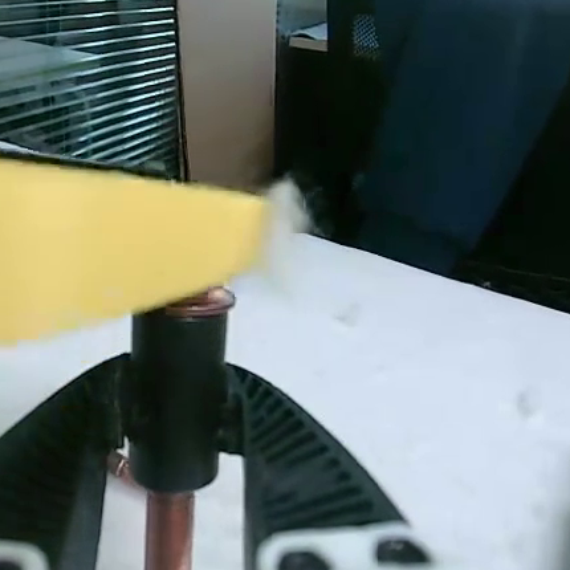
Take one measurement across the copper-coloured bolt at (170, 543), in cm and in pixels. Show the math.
Physical span ≈ 1.0 cm
Edge pixels: (144, 542), (192, 544)
Apparent span = √((192 − 144)² + (544 − 542)²) = 48 px
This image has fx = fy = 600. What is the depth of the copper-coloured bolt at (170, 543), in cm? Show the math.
Distance from the camera = focal length × physical span / apparent span = 600 × 1.0 / 48 = 12.5 cm
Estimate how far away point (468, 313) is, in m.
0.384
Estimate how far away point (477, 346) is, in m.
0.354
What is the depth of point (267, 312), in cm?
36.9
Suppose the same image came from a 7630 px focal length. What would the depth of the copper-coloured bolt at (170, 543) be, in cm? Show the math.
Distance from the camera = focal length × physical span / apparent span = 7630 × 1.0 / 48 = 159.0 cm
